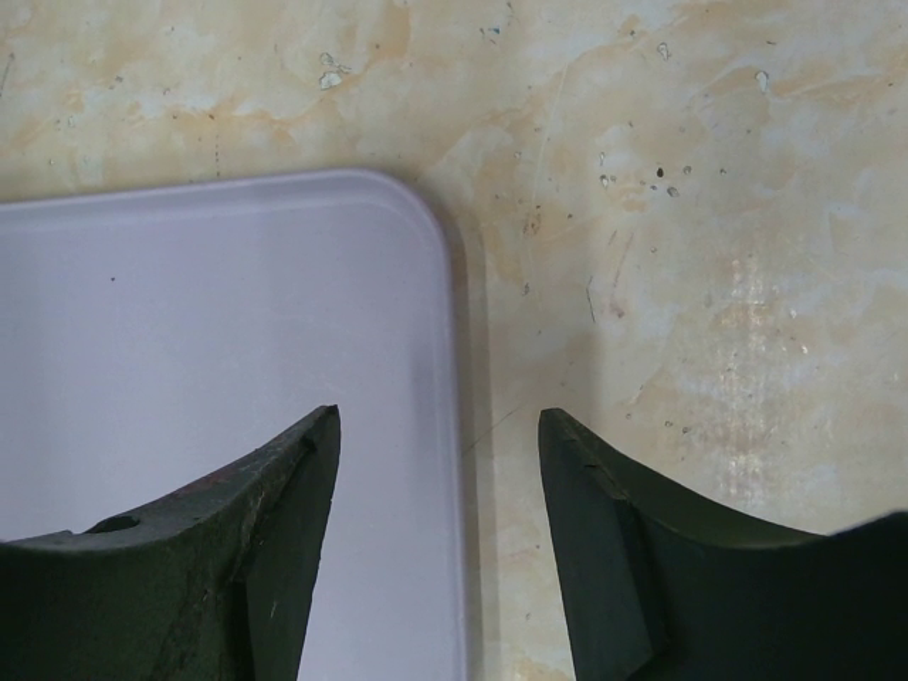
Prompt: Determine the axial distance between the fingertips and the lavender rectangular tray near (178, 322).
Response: ~67 mm.

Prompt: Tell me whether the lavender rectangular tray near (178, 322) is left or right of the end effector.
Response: Left.

